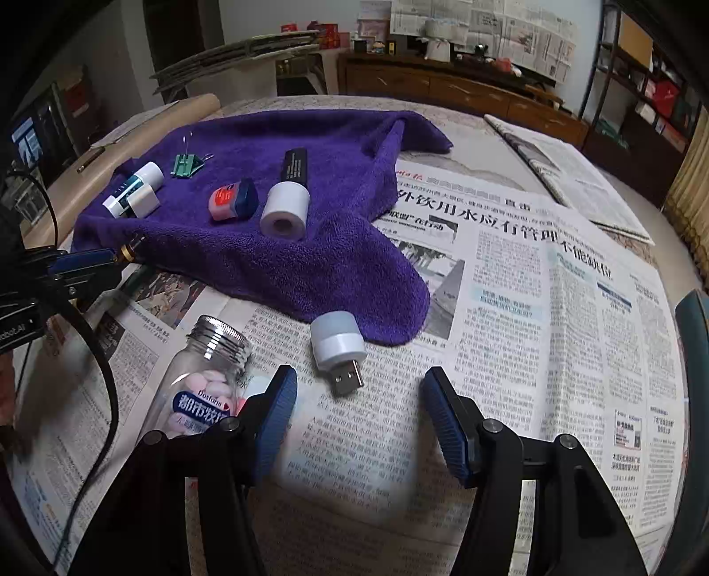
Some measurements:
Q: which way does the white charger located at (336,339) move in the image to get to the white cylinder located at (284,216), up or down? Return JSON.
A: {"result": "up"}
Q: Is the white charger too wide to be grasped by fingers that can open only to 1 cm? Return JSON.
A: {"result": true}
